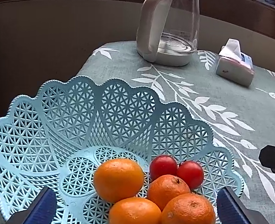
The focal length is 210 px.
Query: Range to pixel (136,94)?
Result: 26.2 cm from the camera.
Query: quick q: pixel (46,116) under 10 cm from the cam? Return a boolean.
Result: false
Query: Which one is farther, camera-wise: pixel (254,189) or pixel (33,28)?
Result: Looks like pixel (33,28).
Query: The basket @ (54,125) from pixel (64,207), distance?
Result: They're about 8.8 cm apart.
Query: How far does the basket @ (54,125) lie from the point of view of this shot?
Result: Roughly 21.3 cm from the viewpoint.
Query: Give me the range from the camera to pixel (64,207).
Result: It's about 16.1 cm away.
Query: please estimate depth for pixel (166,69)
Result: Close to 46.5 cm.
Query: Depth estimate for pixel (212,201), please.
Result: Close to 17.4 cm.
